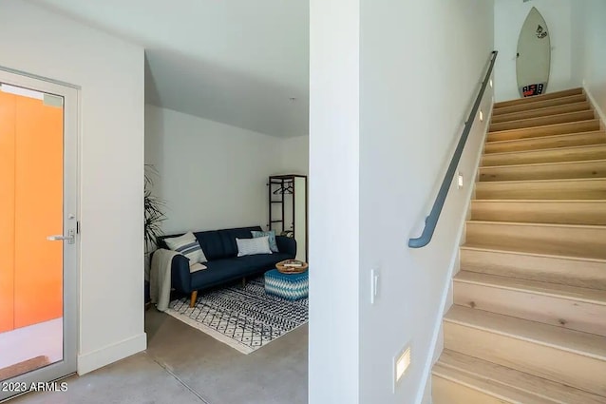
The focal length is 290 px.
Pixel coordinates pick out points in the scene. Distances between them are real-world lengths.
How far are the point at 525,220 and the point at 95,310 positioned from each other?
330 cm

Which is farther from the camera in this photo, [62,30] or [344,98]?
[62,30]

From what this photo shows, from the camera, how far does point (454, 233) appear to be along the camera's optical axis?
2.01 metres

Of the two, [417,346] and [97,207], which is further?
[97,207]

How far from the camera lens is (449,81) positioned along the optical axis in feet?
6.24

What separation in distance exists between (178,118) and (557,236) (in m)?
4.45

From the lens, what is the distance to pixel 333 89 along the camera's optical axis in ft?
3.19

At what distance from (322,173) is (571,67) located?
17.9 feet

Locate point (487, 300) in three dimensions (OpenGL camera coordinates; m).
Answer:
(1.14, -0.61, -1.77)

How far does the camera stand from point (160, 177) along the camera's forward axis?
4.02m

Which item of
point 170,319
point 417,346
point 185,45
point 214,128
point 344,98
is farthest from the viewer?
point 214,128

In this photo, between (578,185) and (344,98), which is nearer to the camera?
(344,98)

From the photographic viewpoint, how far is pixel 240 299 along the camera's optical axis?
3.58 m

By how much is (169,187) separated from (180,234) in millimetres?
696

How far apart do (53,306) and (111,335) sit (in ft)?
1.47

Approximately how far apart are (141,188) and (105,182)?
0.27 m

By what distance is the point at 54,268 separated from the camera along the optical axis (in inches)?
80.0

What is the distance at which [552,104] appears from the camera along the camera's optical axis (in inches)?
141

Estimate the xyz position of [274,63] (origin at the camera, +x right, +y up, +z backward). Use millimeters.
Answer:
(-262, 1297, -2691)

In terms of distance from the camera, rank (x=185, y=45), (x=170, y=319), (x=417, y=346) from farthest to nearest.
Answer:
(x=170, y=319), (x=185, y=45), (x=417, y=346)

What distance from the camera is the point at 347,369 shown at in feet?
3.15

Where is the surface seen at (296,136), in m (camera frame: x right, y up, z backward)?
(-0.12, 1.30, -5.73)

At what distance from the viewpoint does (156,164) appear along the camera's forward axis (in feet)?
13.0
